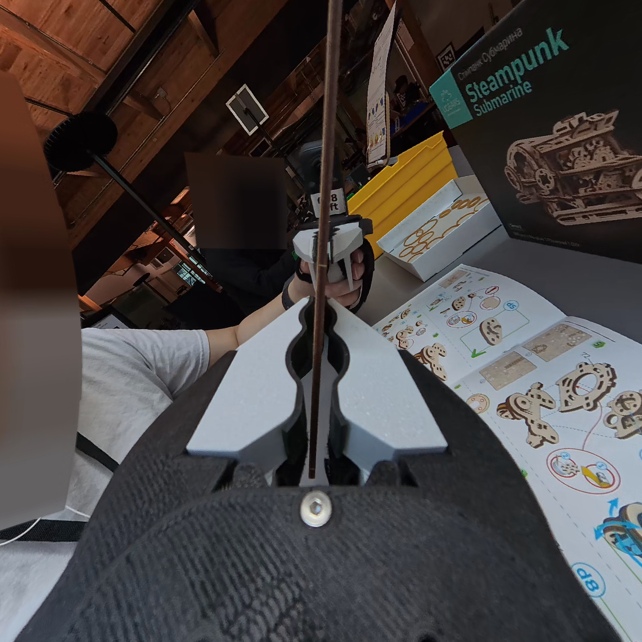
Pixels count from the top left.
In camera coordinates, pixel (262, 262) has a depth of 1193 millimeters.
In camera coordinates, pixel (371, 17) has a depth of 4492 millimeters.
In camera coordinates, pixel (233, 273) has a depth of 1146 millimeters.
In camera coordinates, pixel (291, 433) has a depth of 71 millimeters.
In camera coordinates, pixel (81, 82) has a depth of 3042 millimeters.
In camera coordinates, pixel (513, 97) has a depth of 173 millimeters.
